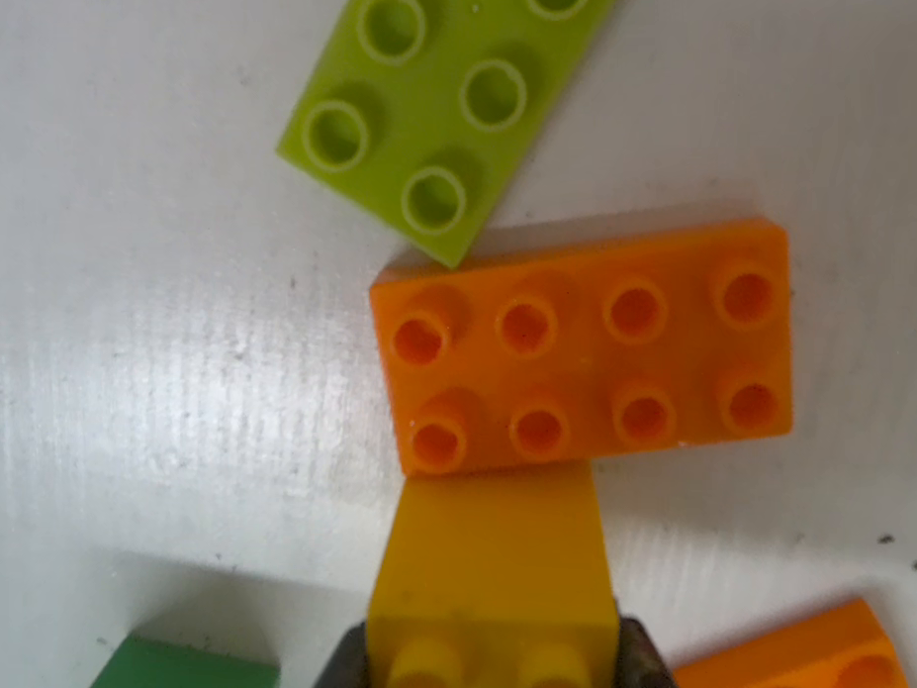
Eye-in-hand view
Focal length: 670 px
Please work out how wide the orange brick at pixel column 619, row 344 is.
[a] 3.2 cm [b] 4.7 cm [c] 7.0 cm
a
What's the straight distance from the yellow brick at pixel column 495, row 605 over to the orange brick at pixel column 619, row 344?
[a] 2.7 cm [b] 4.0 cm [c] 1.8 cm
b
